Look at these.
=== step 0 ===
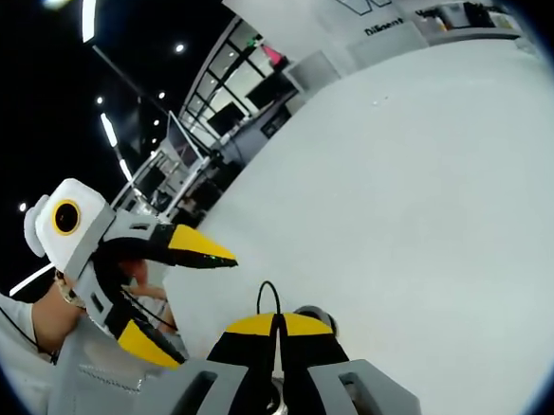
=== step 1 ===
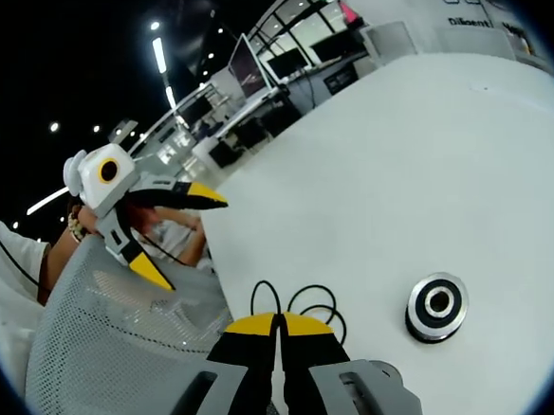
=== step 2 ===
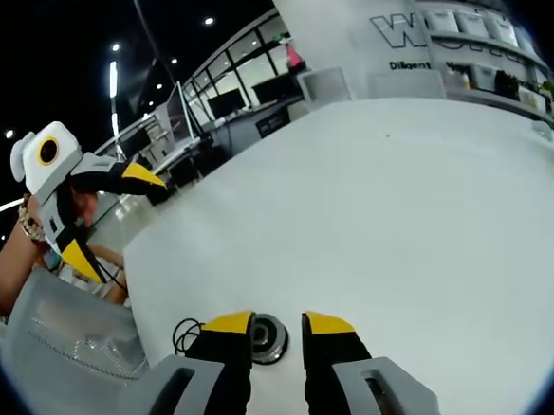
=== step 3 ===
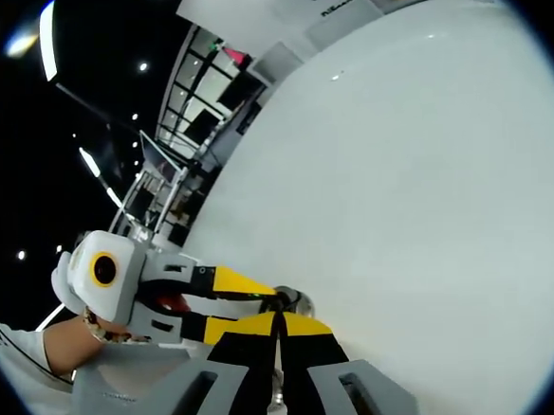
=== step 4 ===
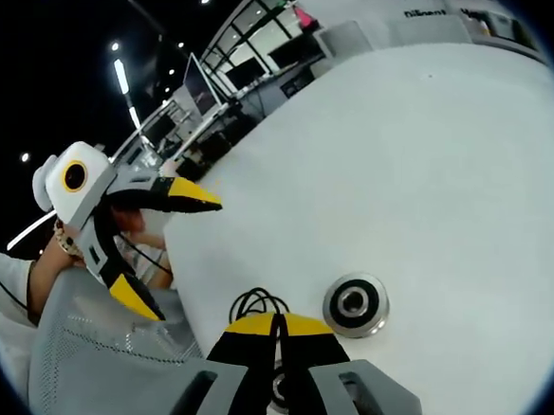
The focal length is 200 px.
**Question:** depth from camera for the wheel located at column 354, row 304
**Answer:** 10.3 centimeters.

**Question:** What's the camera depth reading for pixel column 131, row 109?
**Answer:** 304.7 centimeters.

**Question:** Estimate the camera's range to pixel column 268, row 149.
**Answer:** 40.0 centimeters.

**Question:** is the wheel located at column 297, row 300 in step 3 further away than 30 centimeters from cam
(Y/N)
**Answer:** N.

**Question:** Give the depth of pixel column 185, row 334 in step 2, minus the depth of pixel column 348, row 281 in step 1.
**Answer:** 2.4 centimeters.

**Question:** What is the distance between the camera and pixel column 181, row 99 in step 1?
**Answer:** 405.4 centimeters.

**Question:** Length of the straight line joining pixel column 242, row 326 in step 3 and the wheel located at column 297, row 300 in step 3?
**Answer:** 5.2 centimeters.

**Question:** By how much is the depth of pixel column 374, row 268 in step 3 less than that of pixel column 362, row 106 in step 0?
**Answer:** 28.9 centimeters.

